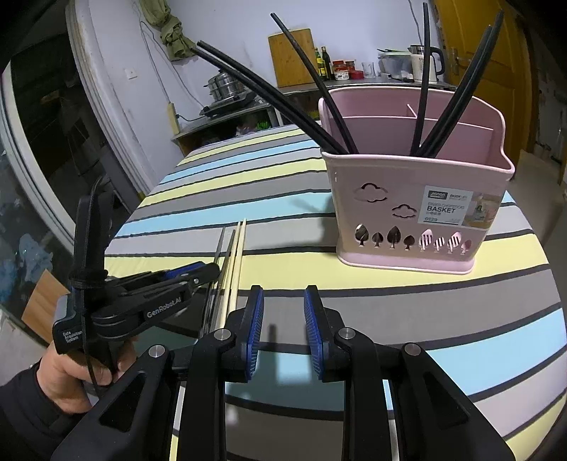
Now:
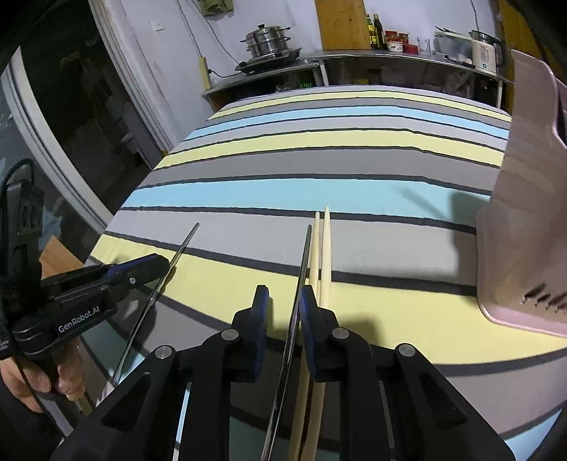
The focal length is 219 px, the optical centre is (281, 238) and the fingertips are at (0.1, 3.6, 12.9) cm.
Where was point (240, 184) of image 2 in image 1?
[199, 212]
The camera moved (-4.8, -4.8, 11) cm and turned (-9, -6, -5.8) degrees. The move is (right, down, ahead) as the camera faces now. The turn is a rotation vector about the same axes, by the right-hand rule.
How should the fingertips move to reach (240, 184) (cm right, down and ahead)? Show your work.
In image 1: (199, 212)
Lens distortion: too large to triangulate
Estimated depth ≈ 22.8 cm
Right of the camera ≈ -4.3 cm
Down from the camera ≈ -5.8 cm
Offset = (right, down, depth) - fingertips = (-4.3, -5.8, 22.8) - (0.1, 3.6, 12.9) = (-4.4, -9.4, 9.9) cm
Would the fingertips close on that exact spot? no
